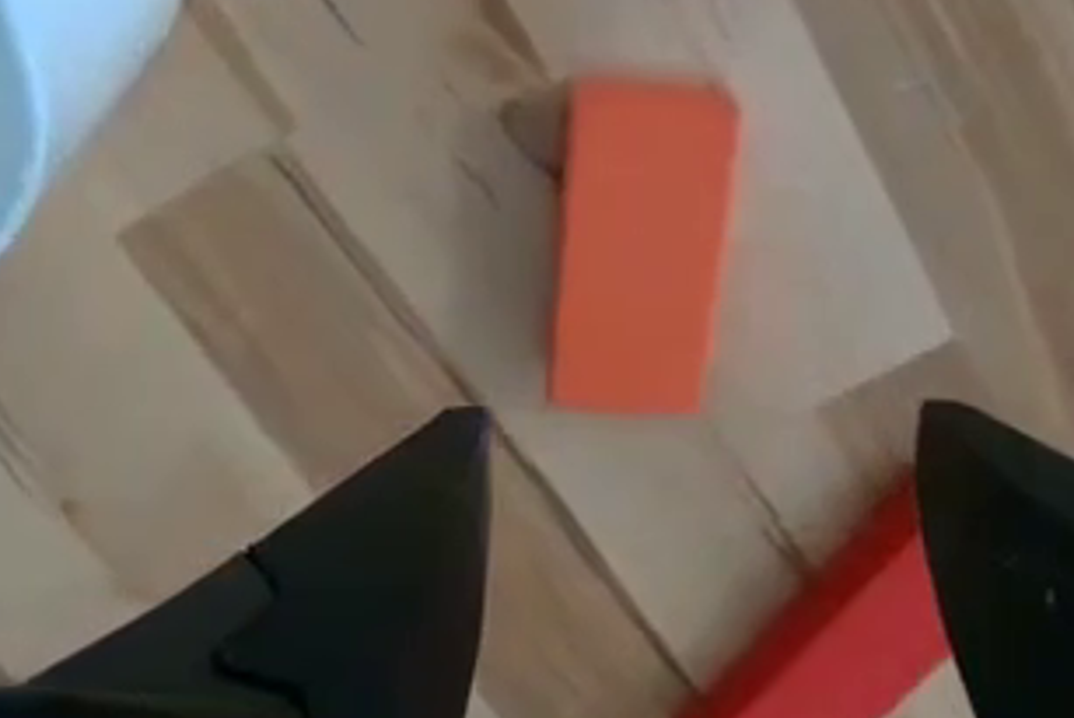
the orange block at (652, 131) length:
0.062 m
